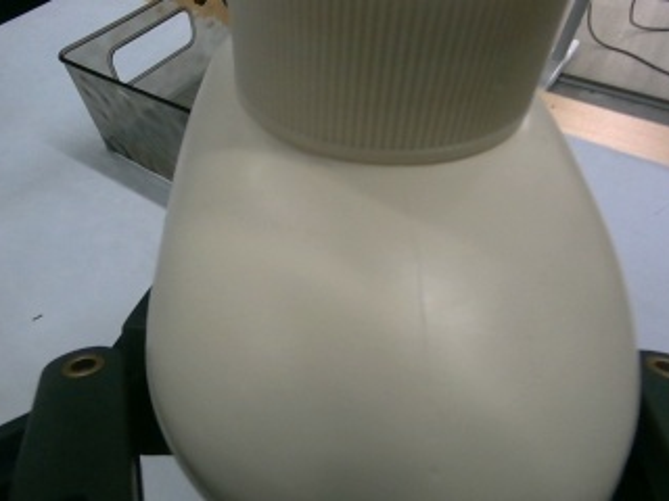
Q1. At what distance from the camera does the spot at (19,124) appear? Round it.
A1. 36 cm

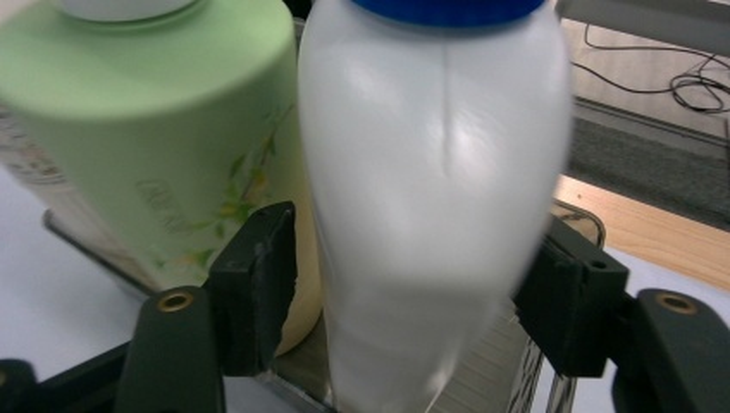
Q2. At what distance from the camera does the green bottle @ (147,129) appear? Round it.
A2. 9 cm

